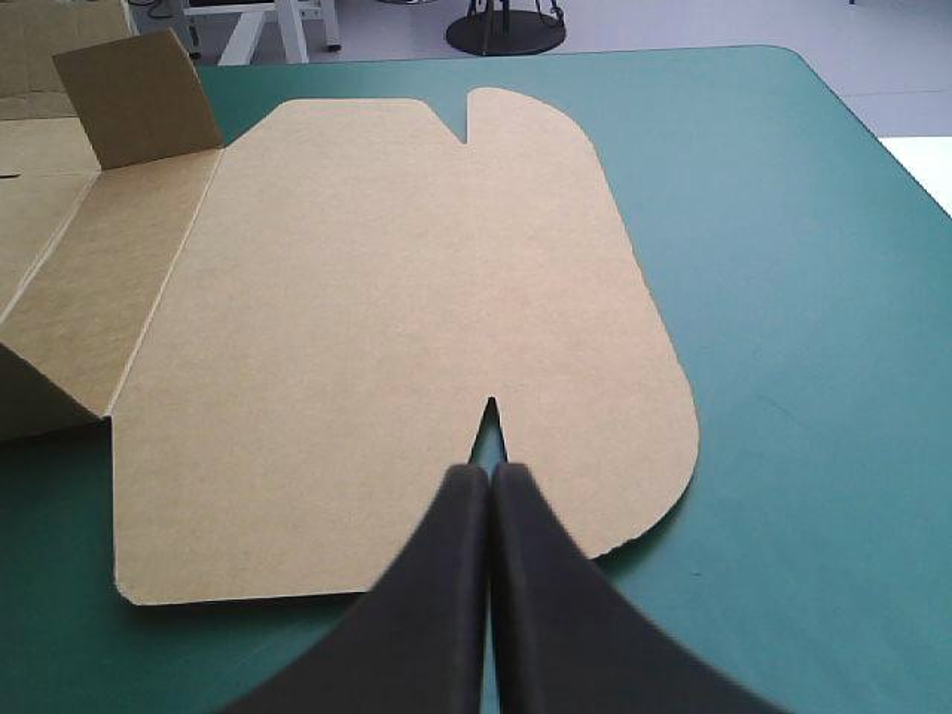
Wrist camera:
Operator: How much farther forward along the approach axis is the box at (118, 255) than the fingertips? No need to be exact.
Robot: 34 cm in the pointing direction.
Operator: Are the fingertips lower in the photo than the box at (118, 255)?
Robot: Yes.
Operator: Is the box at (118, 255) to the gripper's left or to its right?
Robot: Hmm, left.
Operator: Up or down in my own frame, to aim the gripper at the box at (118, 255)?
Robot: The gripper should go down.
